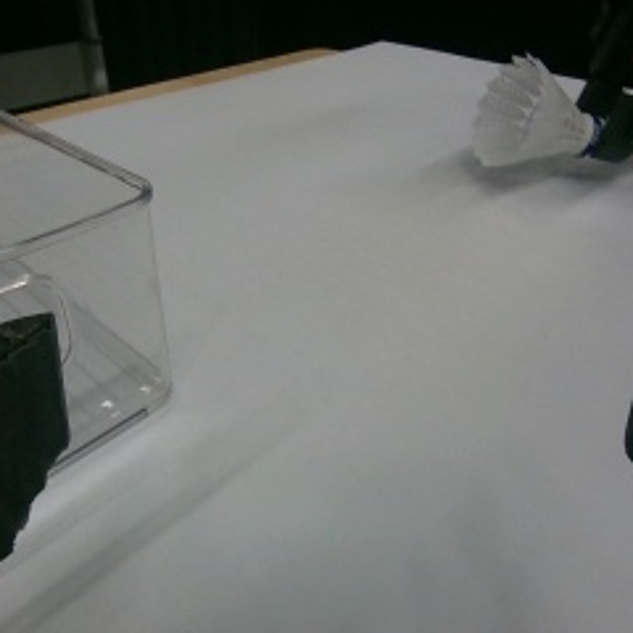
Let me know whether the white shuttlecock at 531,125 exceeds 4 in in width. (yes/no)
No

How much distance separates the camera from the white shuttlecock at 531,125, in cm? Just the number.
34.1

